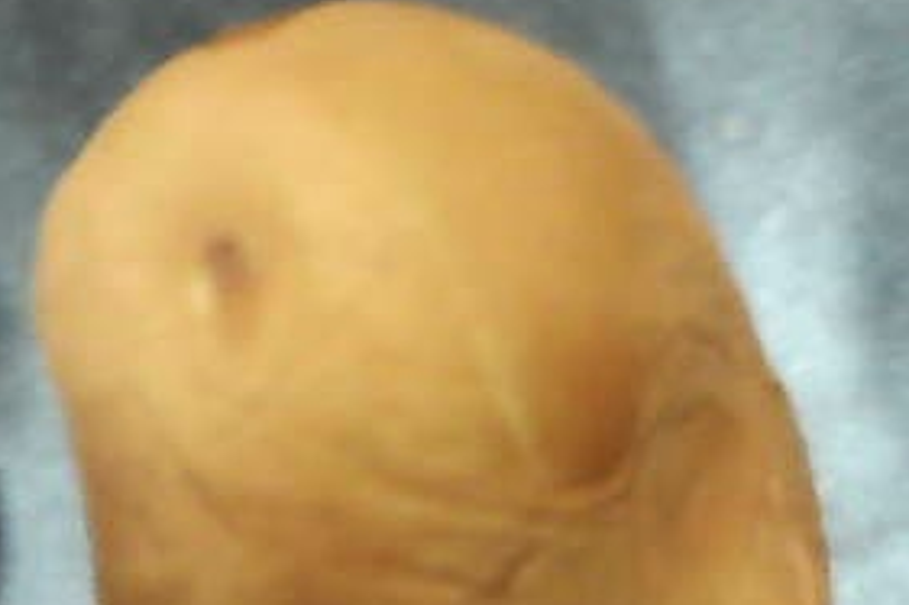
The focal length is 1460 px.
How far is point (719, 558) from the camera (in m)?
0.104
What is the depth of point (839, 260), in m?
0.152
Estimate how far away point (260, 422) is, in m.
0.099
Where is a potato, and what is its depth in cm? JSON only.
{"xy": [454, 503], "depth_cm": 9.8}
